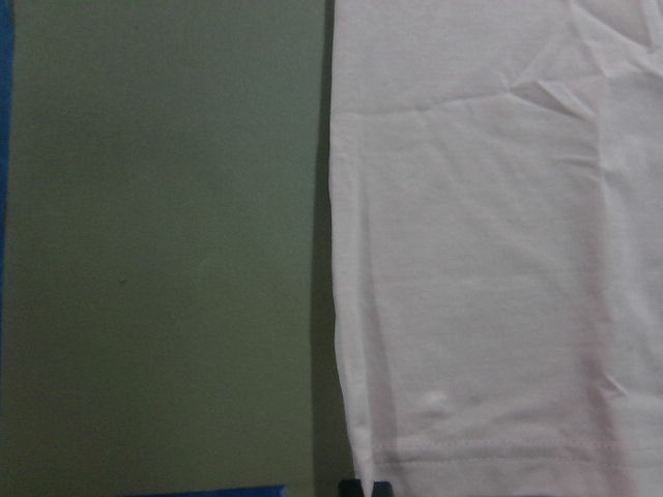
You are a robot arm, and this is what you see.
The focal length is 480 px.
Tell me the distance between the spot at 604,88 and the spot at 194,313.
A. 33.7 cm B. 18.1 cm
B
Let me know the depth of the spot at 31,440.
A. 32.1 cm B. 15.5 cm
B
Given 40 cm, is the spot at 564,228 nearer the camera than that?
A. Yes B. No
A
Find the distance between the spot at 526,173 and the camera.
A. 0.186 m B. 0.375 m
A
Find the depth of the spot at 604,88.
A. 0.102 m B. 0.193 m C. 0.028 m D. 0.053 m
B
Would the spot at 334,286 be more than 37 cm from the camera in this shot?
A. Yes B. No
B
